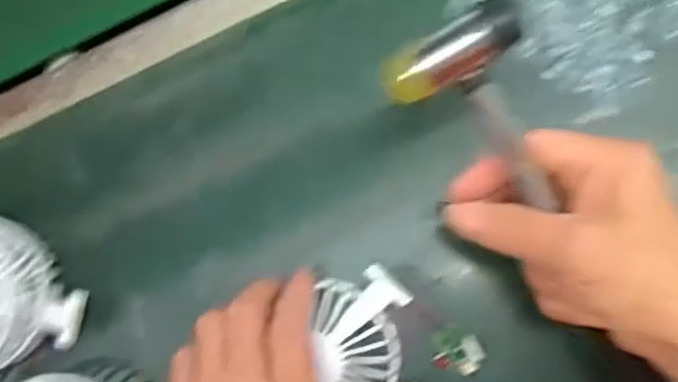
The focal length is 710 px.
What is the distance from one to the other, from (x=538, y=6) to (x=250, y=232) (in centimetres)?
21.3

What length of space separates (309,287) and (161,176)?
12.9cm

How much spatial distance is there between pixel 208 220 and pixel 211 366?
11.0 centimetres

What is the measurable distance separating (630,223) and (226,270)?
0.23 m

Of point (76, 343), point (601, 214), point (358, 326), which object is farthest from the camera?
point (76, 343)

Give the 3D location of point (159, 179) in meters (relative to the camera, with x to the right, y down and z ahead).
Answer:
(-0.111, -0.006, 0.439)

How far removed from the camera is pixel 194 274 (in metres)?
0.43

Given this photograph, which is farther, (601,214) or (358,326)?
(358,326)

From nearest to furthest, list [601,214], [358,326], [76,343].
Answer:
1. [601,214]
2. [358,326]
3. [76,343]

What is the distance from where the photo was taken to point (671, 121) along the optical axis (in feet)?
1.33

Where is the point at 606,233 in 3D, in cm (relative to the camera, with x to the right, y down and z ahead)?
(11.1, 1.8, 29.2)

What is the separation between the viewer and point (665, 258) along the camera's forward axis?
0.28m

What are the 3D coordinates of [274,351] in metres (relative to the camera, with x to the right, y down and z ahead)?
(-0.032, 0.079, 0.343)

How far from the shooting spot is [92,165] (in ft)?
1.44

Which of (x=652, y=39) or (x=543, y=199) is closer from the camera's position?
(x=543, y=199)

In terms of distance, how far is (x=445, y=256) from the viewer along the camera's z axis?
43.9 centimetres

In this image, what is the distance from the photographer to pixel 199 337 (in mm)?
357

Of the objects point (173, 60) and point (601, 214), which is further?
point (173, 60)

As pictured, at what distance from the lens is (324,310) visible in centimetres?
37.9

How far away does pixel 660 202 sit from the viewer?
29.1cm

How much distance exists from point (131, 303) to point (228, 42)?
0.17 metres

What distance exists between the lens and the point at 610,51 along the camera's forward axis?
410mm

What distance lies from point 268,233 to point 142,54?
5.40 inches
